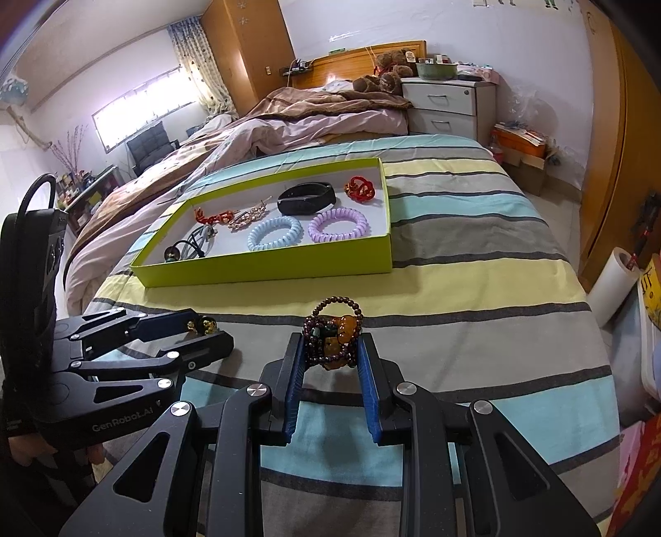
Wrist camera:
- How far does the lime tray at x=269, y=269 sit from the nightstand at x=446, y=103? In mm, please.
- 1213 mm
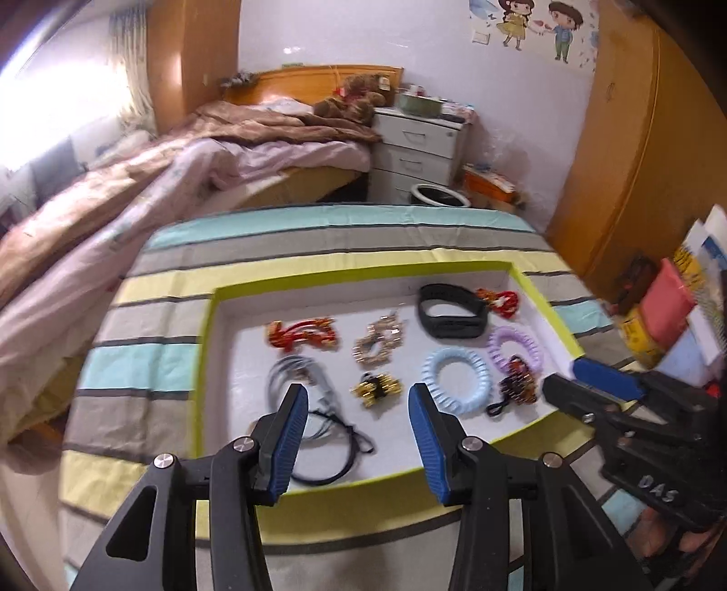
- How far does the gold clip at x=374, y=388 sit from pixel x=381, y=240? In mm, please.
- 196 mm
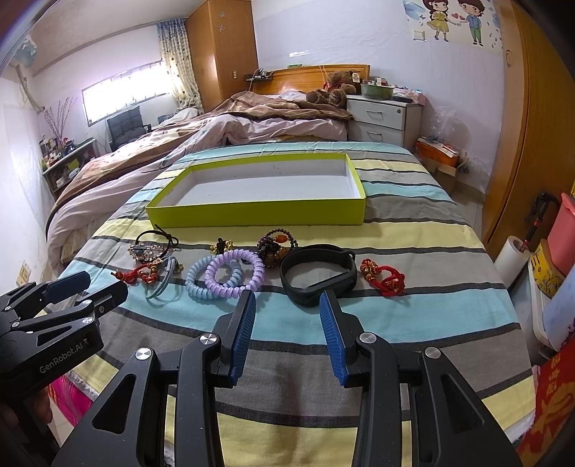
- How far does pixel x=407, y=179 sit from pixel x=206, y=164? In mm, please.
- 351 mm
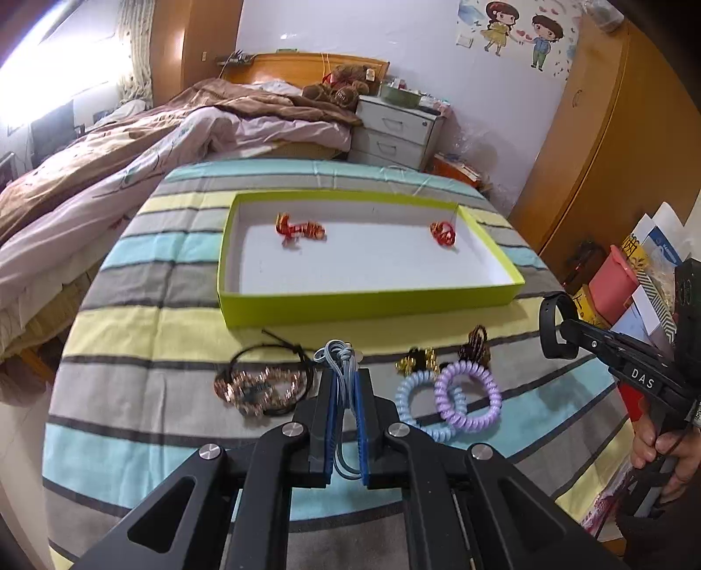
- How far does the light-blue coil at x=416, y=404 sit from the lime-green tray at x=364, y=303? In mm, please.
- 79 mm
